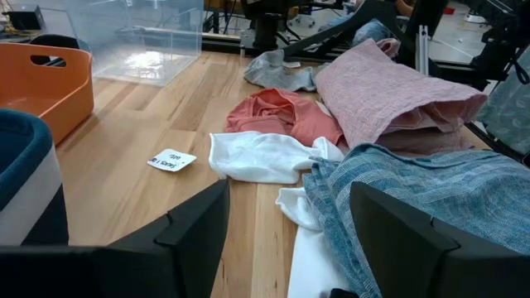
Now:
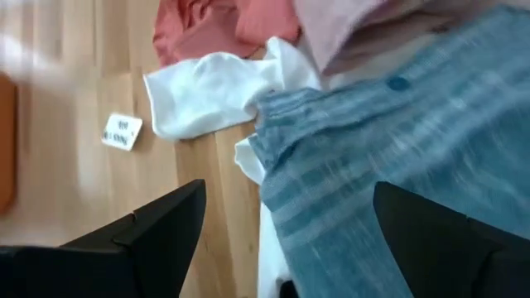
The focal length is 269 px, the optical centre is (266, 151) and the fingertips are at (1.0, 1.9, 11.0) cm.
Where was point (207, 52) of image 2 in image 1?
[269, 132]
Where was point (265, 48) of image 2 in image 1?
[312, 144]
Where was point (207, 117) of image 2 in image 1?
[256, 169]
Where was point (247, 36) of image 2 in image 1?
[299, 135]
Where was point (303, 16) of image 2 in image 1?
[347, 125]
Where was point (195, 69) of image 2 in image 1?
[256, 138]
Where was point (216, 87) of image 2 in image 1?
[272, 152]
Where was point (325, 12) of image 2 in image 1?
[367, 118]
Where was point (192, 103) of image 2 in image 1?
[245, 158]
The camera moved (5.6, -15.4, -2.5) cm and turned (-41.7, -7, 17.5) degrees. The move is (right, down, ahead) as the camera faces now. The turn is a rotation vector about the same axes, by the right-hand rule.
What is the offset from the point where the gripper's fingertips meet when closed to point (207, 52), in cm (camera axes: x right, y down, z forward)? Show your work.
In image 1: (269, 132)
Lens distortion: small
Corrected for the turn = (269, 132) rotated by (41.7, 7, -17.5) degrees = (263, -129)
Disparity in y = -129 - 52 = -181 px
Pixels from centre = -129 - 151 = -280 px
Depth = (focal length * move down - pixels from centre * move ahead) / disparity = (269 * (-15.4) - (-280) * (-2.5)) / (-181) = (-4142.6 - 700) / (-181) = -4842.6 / (-181) = 26.8 cm
Right of the camera = (x - centre x) * depth / focal length = (207 - 266) * 26.8 / 269 = -5.9 cm
Down from the camera = (y - centre y) * depth / focal length = (52 - 151) * 26.8 / 269 = -9.9 cm
Offset = (right, down, depth) - fingertips = (-5.9, -9.9, 26.8) - (1.0, 1.9, 11.0) = (-6.9, -11.8, 15.8) cm
Between the fingers? no
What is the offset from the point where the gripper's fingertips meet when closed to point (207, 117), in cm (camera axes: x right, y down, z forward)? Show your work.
In image 1: (256, 169)
Lens distortion: small
Corrected for the turn = (256, 169) rotated by (41.7, 7, -17.5) degrees = (263, -58)
Disparity in y = -58 - 117 = -175 px
Pixels from centre = -58 - 151 = -209 px
Depth = (focal length * move down - pixels from centre * move ahead) / disparity = (269 * (-15.4) - (-209) * (-2.5)) / (-175) = (-4142.6 - 522.5) / (-175) = -4665.1 / (-175) = 26.7 cm
Right of the camera = (x - centre x) * depth / focal length = (207 - 266) * 26.7 / 269 = -5.9 cm
Down from the camera = (y - centre y) * depth / focal length = (117 - 151) * 26.7 / 269 = -3.4 cm
Offset = (right, down, depth) - fingertips = (-5.9, -3.4, 26.7) - (1.0, 1.9, 11.0) = (-6.9, -5.3, 15.7) cm
Between the fingers? no
